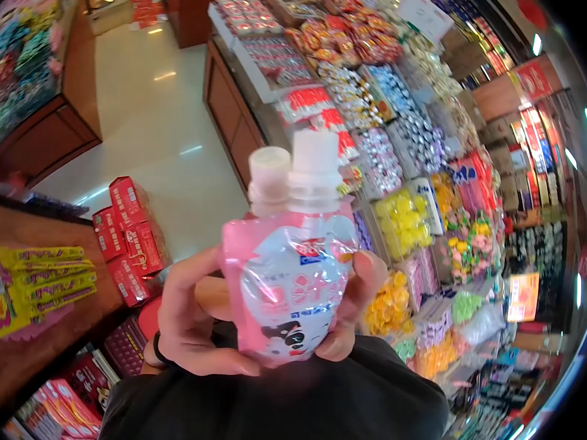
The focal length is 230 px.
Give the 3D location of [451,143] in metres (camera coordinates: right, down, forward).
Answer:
(0.805, -0.368, 0.874)

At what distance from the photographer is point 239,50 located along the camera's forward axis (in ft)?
2.41

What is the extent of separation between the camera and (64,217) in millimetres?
688

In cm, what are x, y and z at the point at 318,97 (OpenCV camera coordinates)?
(11.2, -50.0, 82.1)

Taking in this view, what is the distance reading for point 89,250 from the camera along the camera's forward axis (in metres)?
0.77

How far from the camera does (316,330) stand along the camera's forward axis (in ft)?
0.33

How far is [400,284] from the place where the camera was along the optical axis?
895 mm

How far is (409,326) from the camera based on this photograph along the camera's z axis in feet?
2.95

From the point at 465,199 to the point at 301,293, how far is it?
127.7cm

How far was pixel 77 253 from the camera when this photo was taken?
54.1cm

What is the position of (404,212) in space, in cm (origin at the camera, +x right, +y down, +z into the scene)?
(49.2, -3.2, 91.0)

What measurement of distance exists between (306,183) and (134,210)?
46.07 inches

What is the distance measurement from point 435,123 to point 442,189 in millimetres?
378

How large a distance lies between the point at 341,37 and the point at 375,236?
91.4 centimetres

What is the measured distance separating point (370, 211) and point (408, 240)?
0.22 metres

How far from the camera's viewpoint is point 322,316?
0.10 meters

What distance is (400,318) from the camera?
0.89 metres
